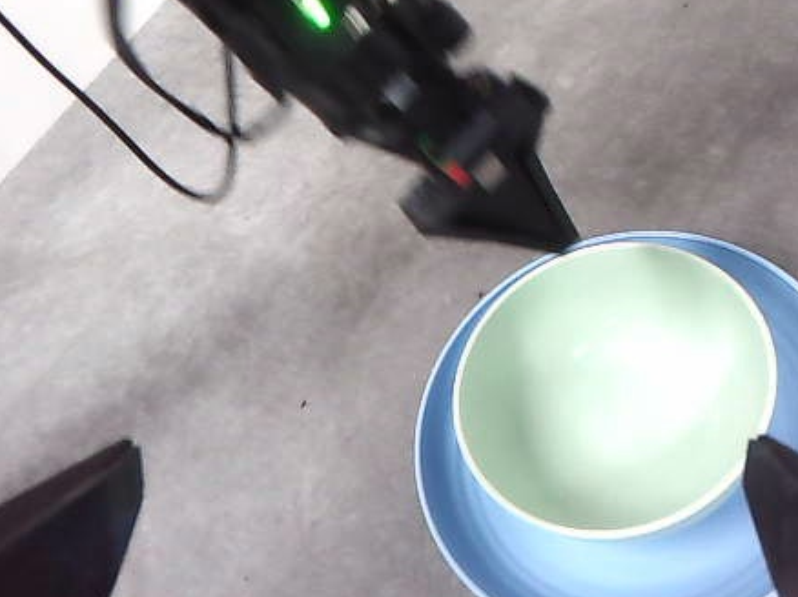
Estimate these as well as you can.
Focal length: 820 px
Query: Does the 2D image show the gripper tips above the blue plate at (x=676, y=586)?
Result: Yes.
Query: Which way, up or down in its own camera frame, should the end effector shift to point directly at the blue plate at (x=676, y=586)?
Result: Down.
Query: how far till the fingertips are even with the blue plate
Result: Estimated 0.162 m.
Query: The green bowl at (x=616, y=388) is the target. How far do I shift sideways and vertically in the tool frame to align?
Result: The gripper should go 0.085 m right and 0.129 m down.
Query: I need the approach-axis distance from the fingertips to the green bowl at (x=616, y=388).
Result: 0.248 m along the approach axis.
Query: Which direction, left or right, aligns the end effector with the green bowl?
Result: I'd say right.
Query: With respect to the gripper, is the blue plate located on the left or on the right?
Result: right
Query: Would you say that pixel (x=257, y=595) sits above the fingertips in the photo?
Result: No.
